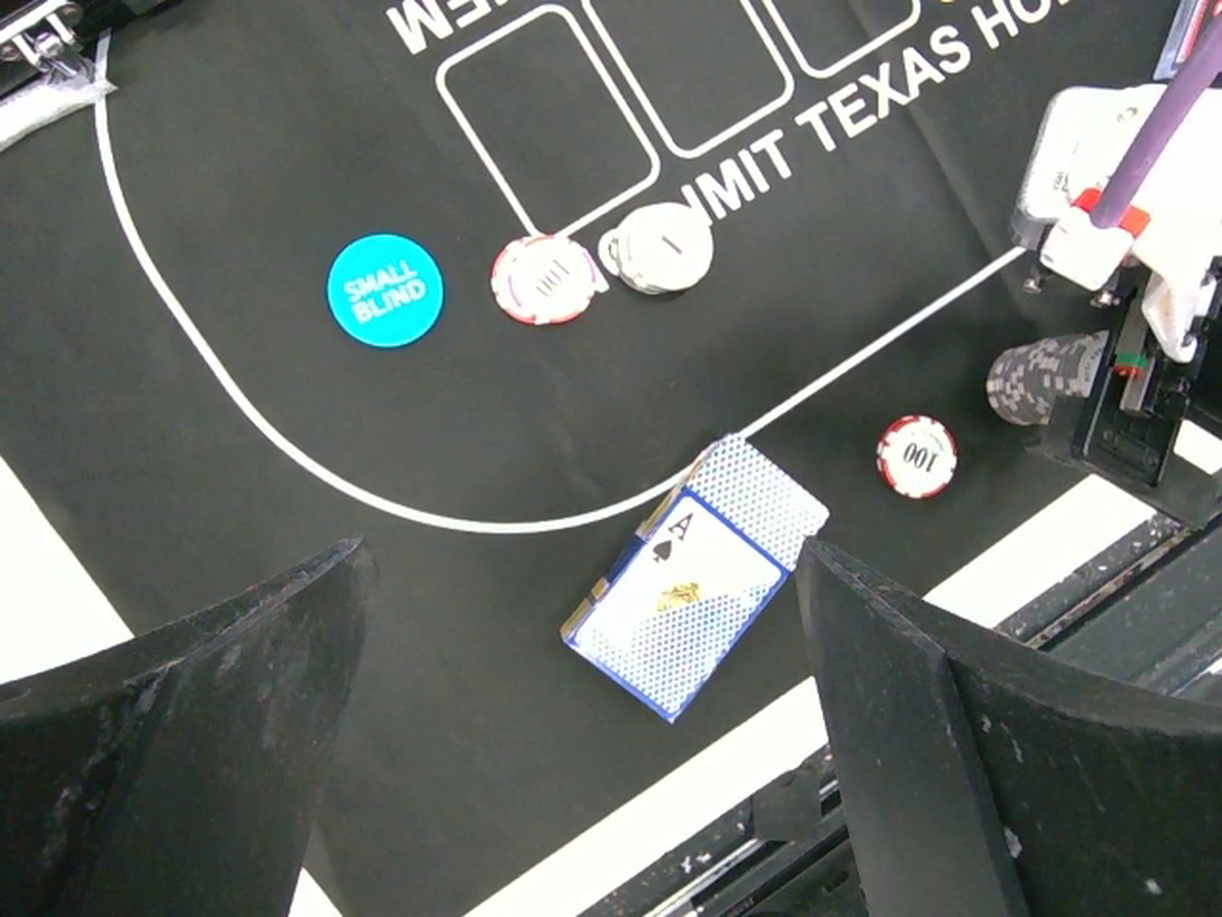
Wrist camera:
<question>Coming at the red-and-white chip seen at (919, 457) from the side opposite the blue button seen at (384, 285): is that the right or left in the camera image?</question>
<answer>right</answer>
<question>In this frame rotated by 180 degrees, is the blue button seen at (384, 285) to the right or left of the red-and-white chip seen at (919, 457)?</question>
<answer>right</answer>
